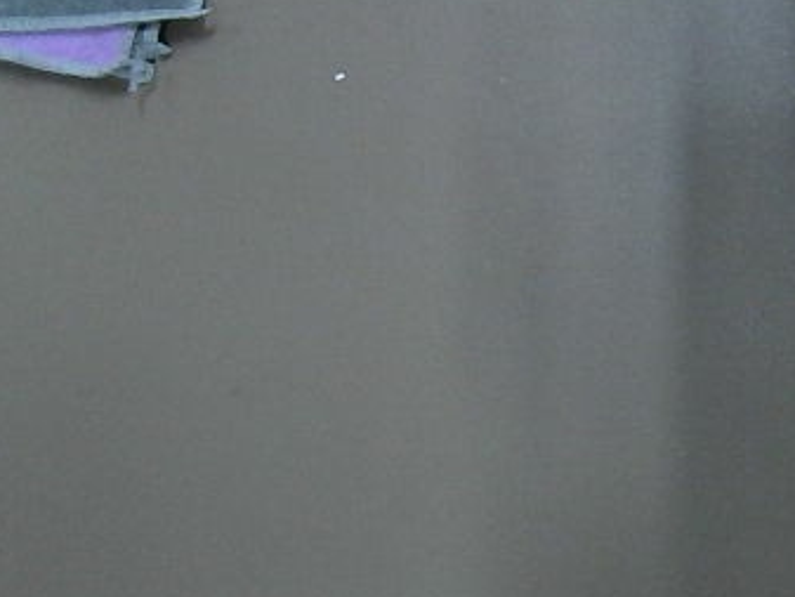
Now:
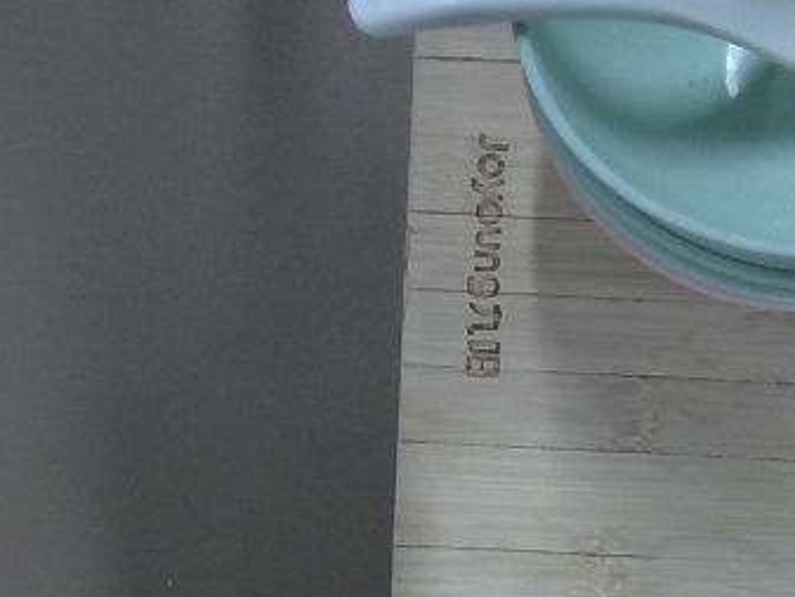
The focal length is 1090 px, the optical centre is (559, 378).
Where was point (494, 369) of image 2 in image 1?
out of view
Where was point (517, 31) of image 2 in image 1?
out of view
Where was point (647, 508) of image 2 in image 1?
out of view
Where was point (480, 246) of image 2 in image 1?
out of view
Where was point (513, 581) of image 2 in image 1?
out of view
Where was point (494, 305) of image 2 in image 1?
out of view
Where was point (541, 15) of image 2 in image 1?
out of view
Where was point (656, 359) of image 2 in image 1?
out of view
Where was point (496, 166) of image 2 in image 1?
out of view
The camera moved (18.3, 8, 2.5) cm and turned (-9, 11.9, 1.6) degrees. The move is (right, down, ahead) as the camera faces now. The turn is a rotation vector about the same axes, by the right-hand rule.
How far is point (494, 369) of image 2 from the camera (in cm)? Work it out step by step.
In image 1: out of view, so can't triangulate
Depth ≈ 31.8 cm
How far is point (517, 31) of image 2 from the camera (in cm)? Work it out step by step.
In image 1: out of view, so can't triangulate
Depth ≈ 22.4 cm
